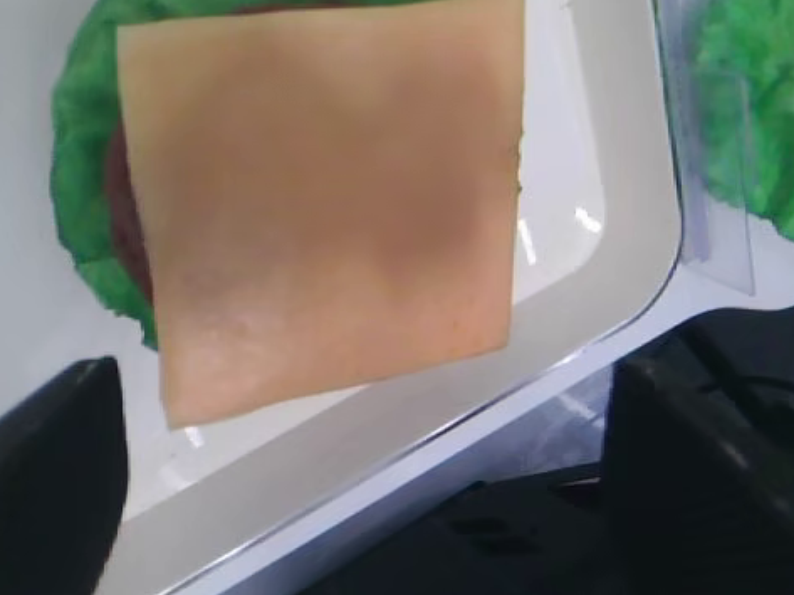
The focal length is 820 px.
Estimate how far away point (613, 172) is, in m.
0.258
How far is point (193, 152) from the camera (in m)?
0.162
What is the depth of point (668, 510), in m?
0.099
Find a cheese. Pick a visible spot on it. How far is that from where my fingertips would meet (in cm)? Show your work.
Where the fingertips would meet: at (367, 391), depth ≈ 12.1 cm
Cheese: at (323, 155), depth ≈ 17.1 cm
Forward = object depth - fingertip depth = 17.1 - 12.1 = 5.0 cm
Right of the fingertips ≈ -0.9 cm
Down from the fingertips ≈ -3.8 cm
Total distance = √(forward² + right² + down²) = √(5.0² + (-0.9)² + (-3.8)²) = 6.3 cm
